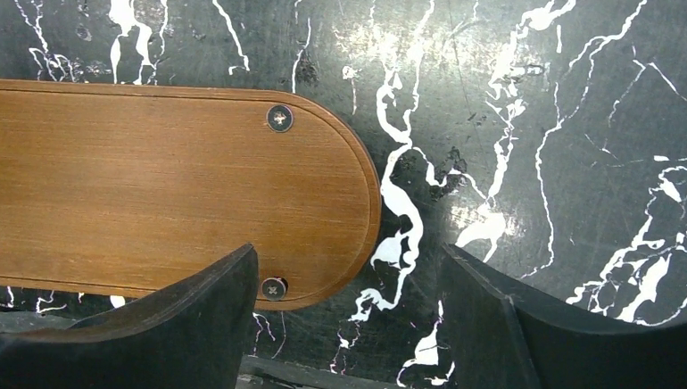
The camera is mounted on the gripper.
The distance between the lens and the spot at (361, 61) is 0.182 metres.
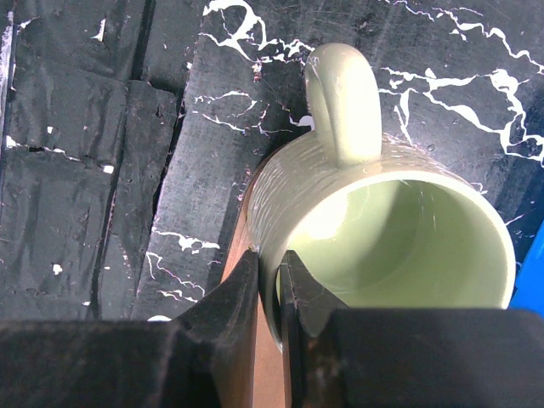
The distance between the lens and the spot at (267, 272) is 0.127 metres.
